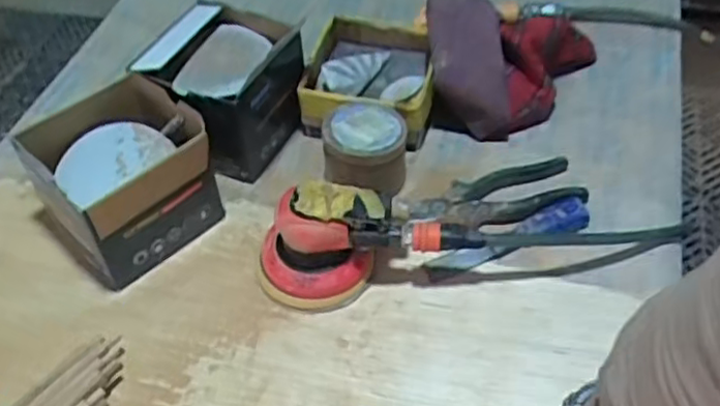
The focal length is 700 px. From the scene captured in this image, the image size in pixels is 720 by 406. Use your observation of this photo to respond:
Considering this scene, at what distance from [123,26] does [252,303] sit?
56.5cm

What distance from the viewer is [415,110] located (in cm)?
70.8

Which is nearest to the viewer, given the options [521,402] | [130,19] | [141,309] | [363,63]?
[521,402]

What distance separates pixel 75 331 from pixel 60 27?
1732 millimetres

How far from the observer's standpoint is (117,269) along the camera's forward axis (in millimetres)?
628

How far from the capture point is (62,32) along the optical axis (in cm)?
207.5

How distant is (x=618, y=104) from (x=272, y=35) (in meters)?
0.376

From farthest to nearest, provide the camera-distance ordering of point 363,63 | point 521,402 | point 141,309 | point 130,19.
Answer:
point 130,19
point 363,63
point 141,309
point 521,402

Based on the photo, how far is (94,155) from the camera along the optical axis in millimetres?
637

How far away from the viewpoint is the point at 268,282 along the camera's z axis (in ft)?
2.066

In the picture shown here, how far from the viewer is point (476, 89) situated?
720mm

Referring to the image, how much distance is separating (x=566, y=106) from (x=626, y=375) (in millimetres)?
485

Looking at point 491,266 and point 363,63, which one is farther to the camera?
point 363,63

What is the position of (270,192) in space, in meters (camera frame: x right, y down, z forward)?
(-0.093, -0.011, 0.725)

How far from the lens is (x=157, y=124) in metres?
0.686

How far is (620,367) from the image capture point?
0.300 m

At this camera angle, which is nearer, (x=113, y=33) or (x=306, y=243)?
(x=306, y=243)

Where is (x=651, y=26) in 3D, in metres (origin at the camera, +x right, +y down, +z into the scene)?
(0.344, -0.209, 0.829)

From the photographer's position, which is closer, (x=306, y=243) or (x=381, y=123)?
(x=306, y=243)

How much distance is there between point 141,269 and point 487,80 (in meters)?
0.381

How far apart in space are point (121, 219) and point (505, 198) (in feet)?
1.154

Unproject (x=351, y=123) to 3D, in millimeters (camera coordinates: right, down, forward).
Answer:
(-8, -76, 672)

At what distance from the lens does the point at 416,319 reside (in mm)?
612
